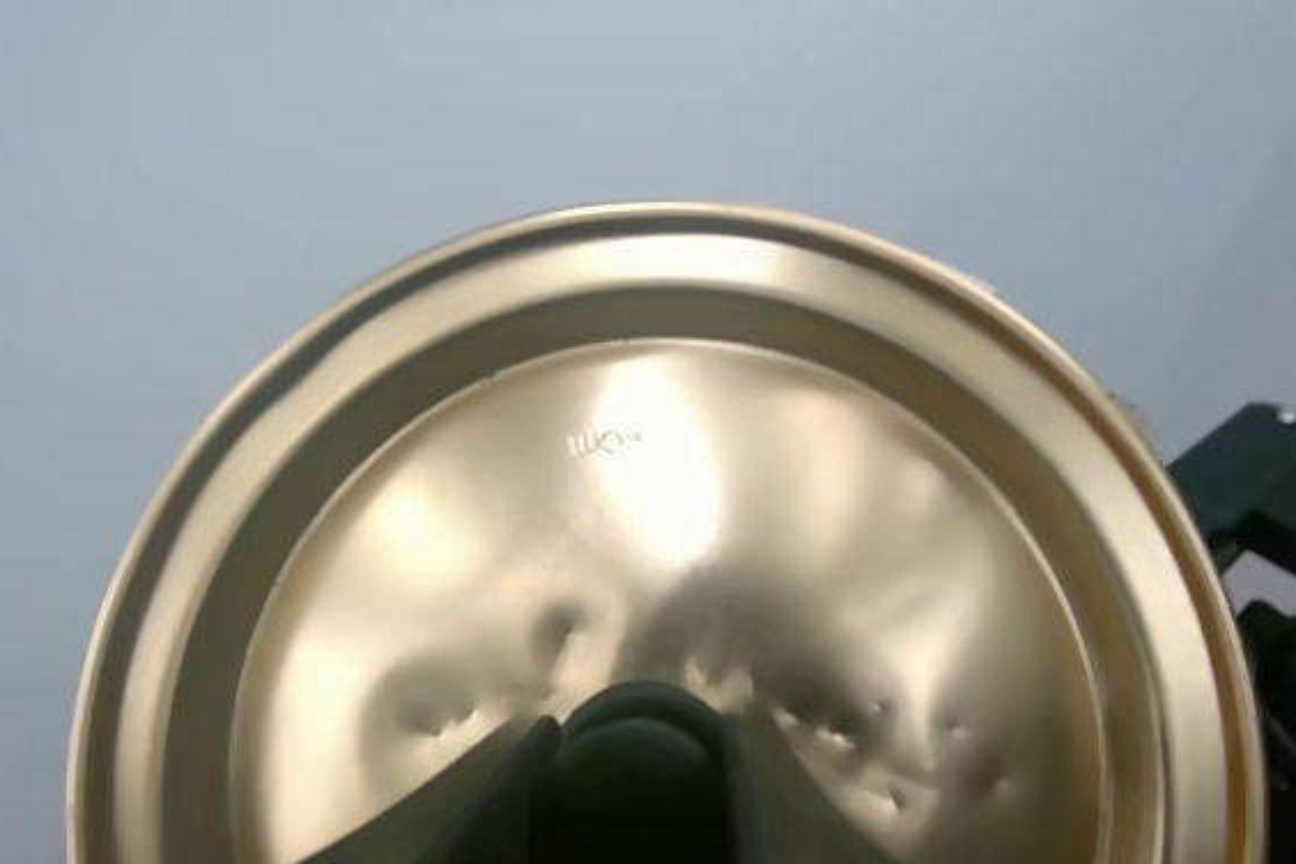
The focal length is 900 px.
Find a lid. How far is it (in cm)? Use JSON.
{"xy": [738, 453], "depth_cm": 14.3}
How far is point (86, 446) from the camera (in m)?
0.386
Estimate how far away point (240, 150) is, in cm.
37.0
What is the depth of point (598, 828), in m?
0.113
